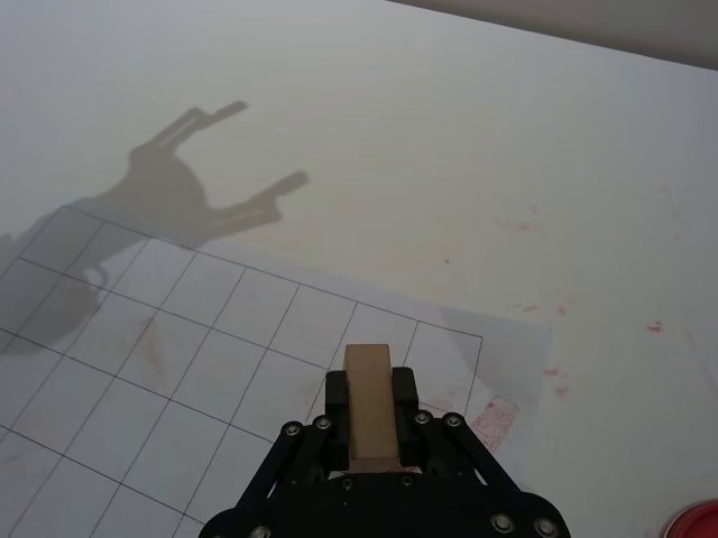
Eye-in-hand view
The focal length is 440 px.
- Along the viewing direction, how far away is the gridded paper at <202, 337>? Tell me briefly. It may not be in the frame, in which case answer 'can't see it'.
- It's about 22.4 cm away.
